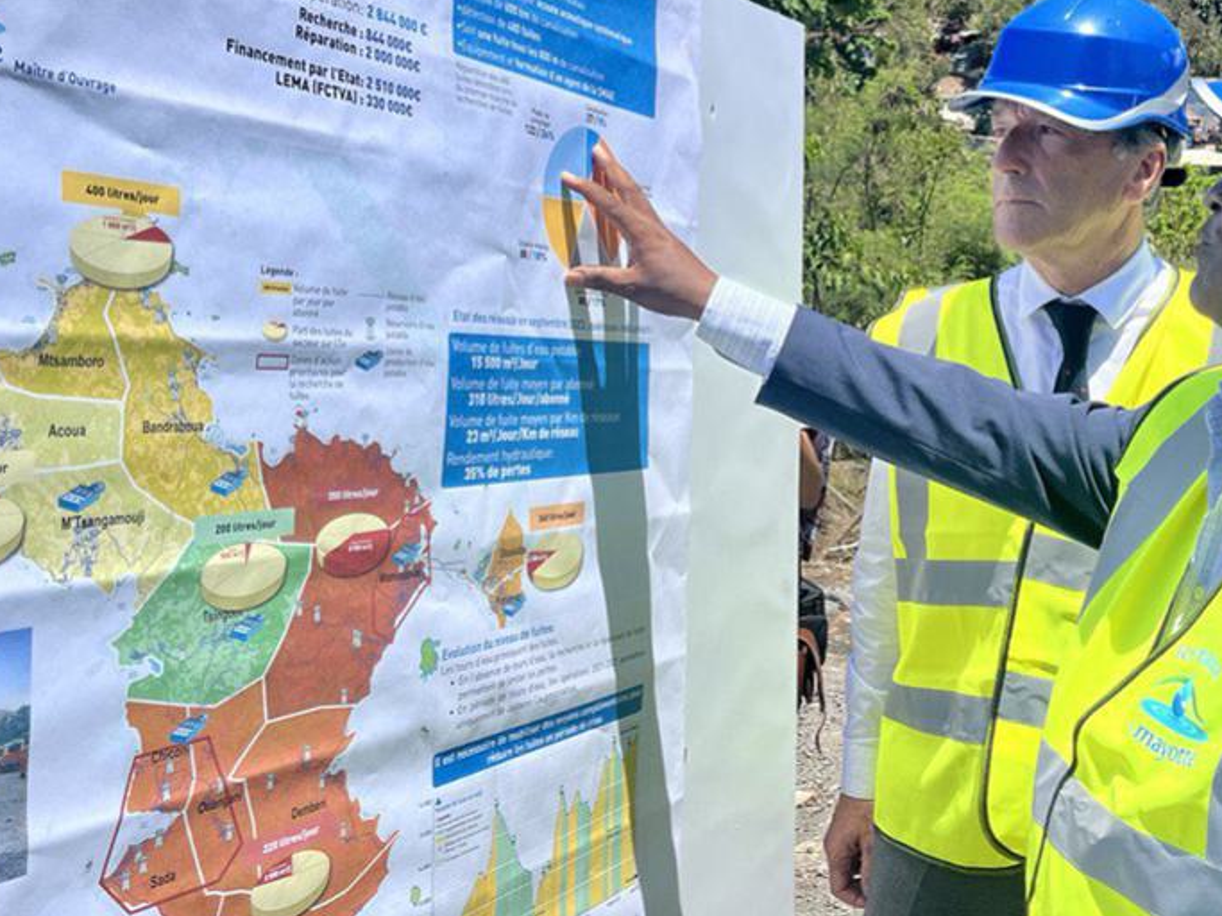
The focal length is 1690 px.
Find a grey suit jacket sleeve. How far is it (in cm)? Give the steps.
Location: (956, 423)
Edge pixels: (777, 360), (1115, 483)
Apparent span = √((1115 − 777)² + (483 − 360)²) = 360 px
Real span ≈ 30.3 cm
Distance = focal length × real span ÷ apparent span = 1690 × 30.3 ÷ 360 = 142.2 cm
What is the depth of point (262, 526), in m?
1.120
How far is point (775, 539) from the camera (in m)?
1.768
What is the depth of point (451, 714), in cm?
126.9
